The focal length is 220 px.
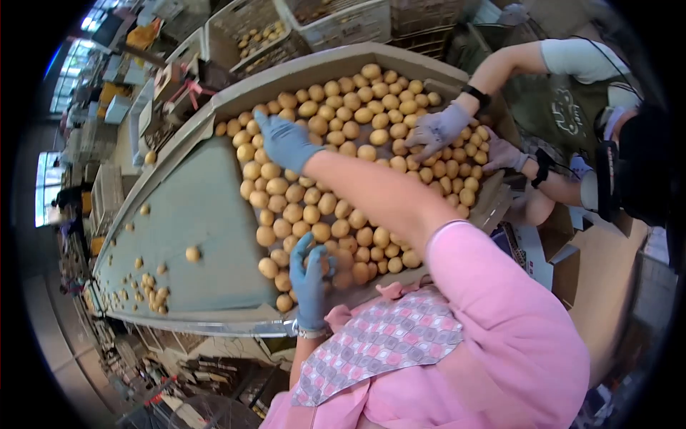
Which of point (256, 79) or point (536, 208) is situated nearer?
point (256, 79)

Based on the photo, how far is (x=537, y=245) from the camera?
752 mm

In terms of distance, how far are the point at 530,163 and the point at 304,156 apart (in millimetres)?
591

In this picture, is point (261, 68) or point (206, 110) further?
point (261, 68)

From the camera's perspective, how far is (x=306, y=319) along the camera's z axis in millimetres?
381

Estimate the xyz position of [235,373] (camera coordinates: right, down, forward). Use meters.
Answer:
(-1.110, 1.500, 1.509)

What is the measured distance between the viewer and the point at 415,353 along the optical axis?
0.190m

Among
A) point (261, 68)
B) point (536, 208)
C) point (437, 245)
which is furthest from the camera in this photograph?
point (261, 68)

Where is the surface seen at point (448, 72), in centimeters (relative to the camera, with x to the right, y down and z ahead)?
(23.9, -35.6, 40.7)

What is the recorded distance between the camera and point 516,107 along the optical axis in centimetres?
53.0

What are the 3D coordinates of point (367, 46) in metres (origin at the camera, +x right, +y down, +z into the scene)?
(0.042, -0.407, 0.400)

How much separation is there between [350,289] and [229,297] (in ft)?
1.235

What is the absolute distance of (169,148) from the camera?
1.439 feet

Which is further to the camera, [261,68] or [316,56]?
[261,68]

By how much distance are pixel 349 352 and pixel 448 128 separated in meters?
0.452

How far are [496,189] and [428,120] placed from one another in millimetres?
266

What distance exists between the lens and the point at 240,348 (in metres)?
1.778

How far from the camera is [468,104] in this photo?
0.373 m

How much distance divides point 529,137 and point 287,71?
794mm

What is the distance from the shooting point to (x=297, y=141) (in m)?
0.363

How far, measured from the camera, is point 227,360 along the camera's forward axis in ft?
5.698

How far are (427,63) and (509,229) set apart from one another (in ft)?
3.312

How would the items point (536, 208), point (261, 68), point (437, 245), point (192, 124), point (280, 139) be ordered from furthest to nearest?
point (261, 68) → point (536, 208) → point (192, 124) → point (280, 139) → point (437, 245)
